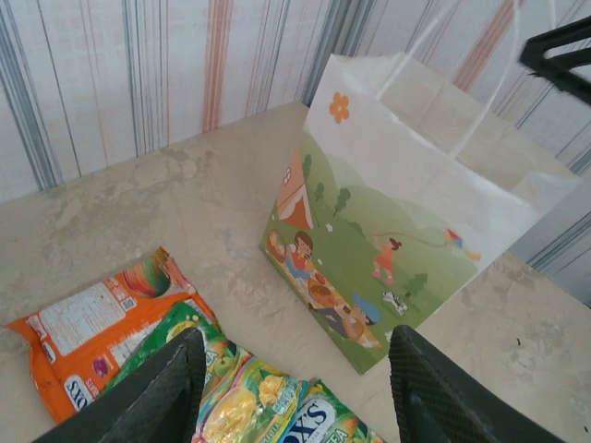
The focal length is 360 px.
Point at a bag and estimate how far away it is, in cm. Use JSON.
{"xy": [394, 208], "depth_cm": 29.0}
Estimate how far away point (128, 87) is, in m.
0.47
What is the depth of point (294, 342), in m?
0.41
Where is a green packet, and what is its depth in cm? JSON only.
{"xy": [323, 420], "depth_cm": 33.9}
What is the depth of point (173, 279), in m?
0.40
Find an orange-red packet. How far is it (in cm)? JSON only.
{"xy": [83, 337], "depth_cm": 33.5}
